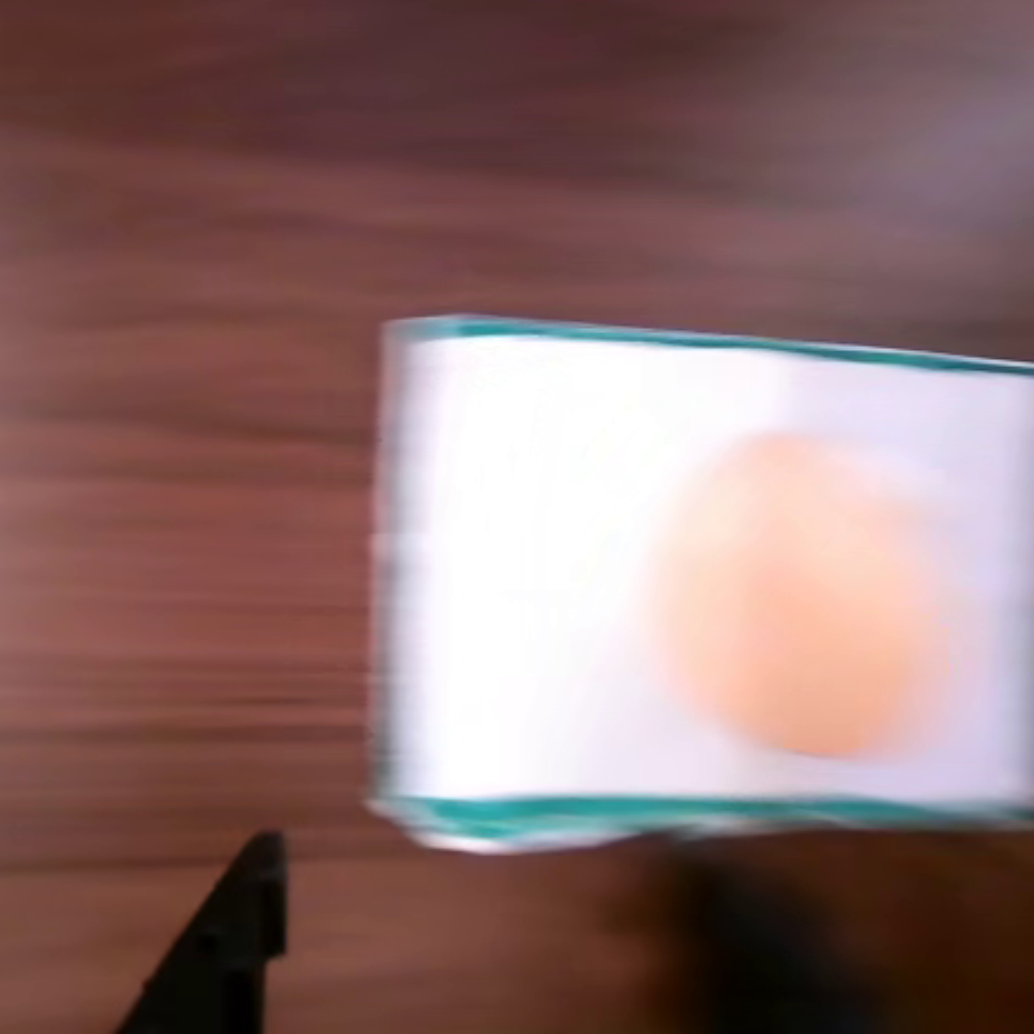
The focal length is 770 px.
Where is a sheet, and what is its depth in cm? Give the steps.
Position in the image: (517, 588)
Endpoints: (705, 834), (740, 338)
Size in pixels = √((740 − 705)² + (834 − 338)²) = 497 px
Real size ≈ 13.8 cm
Depth = focal length × real size / size in pixels = 770 × 13.8 / 497 = 21.4 cm
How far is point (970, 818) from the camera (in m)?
0.228
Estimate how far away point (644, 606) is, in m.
0.211
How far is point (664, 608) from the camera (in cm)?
21.2
